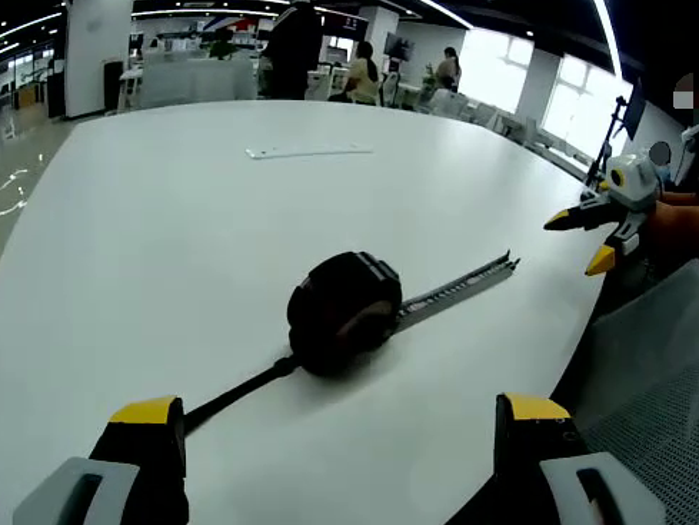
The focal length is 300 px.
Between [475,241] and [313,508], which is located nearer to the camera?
[313,508]

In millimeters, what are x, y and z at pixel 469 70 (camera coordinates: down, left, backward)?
(-4065, -2560, -5166)

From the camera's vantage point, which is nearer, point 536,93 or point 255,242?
point 255,242

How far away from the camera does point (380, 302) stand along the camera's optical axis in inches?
8.09

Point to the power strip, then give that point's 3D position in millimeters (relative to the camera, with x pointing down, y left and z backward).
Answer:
(309,150), at (-234, 85, -606)

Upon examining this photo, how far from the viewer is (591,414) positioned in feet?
0.638

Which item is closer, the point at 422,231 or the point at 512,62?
the point at 422,231

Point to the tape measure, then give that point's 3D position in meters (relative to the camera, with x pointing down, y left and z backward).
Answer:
(345, 309), at (0.030, 0.003, -0.191)

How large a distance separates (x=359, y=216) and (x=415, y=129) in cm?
78.4

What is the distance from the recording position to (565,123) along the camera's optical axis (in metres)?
3.967

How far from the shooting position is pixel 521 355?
276 mm

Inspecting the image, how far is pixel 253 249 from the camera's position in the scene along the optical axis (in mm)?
325

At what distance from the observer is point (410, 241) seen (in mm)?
405

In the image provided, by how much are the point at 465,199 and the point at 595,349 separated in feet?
1.265

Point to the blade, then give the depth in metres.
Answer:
(465,288), 0.335 metres

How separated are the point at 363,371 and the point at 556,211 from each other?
78.3 centimetres

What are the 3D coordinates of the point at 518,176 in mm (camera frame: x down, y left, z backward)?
(-287, -574, -889)

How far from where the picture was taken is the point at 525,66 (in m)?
4.213

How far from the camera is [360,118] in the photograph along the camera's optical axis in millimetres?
993

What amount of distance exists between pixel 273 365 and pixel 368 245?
20.3 centimetres
